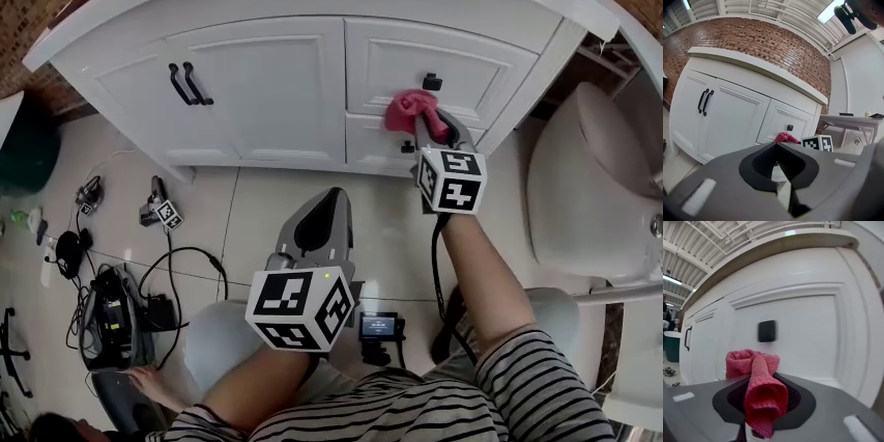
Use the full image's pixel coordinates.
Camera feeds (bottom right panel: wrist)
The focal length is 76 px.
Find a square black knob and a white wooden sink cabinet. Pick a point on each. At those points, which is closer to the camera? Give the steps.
Square black knob: at (766, 331), depth ≈ 11.7 cm
White wooden sink cabinet: at (823, 335), depth ≈ 9.5 cm
Comparison: 9.5 < 11.7
Closer: white wooden sink cabinet
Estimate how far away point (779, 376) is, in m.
0.094
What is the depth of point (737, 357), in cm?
11.7
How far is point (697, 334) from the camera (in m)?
0.258
